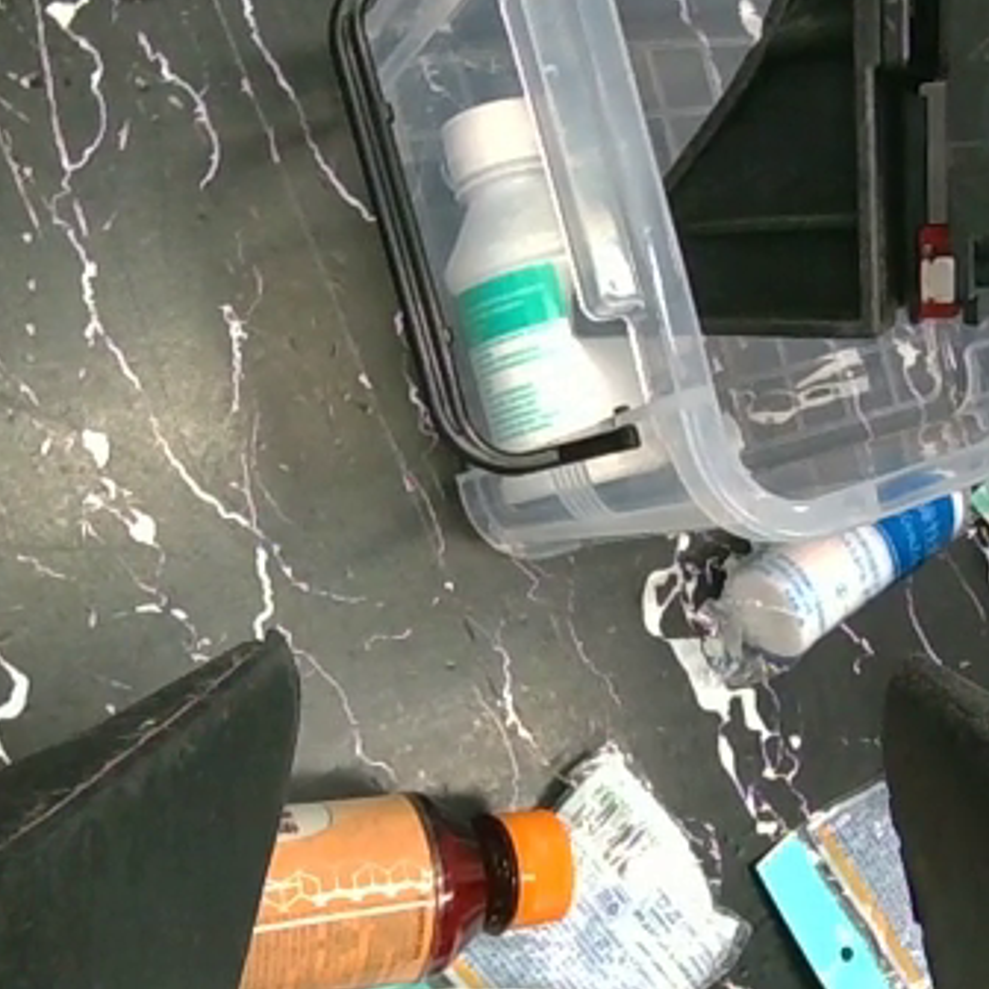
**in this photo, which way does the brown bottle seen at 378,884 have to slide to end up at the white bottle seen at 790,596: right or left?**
Right.

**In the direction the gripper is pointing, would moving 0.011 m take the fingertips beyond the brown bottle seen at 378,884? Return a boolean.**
False

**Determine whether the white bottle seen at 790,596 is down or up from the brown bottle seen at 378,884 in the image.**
Up.

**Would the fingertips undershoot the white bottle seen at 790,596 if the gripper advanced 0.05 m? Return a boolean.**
True

